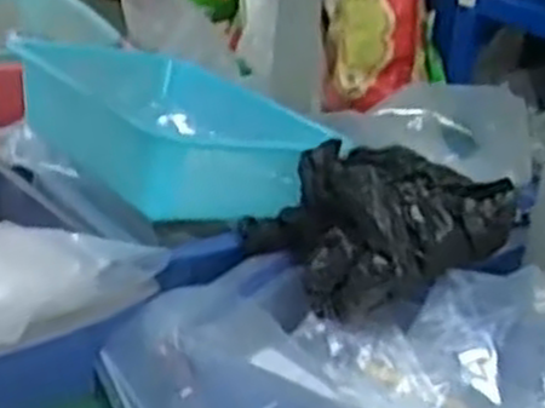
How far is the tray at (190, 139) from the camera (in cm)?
77.3
